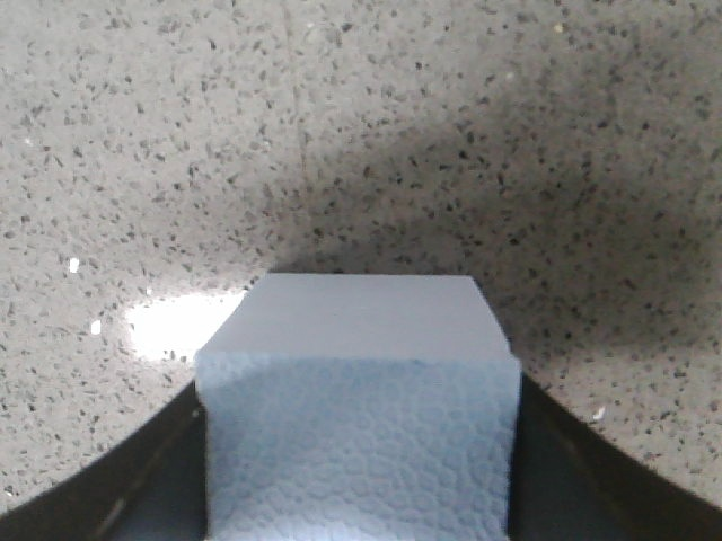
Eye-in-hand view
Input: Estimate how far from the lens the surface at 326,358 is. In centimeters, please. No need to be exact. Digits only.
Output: 10
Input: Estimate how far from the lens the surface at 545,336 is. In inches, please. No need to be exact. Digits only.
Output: 6
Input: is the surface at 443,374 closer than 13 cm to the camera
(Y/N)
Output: Y
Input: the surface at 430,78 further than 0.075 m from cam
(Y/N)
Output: Y
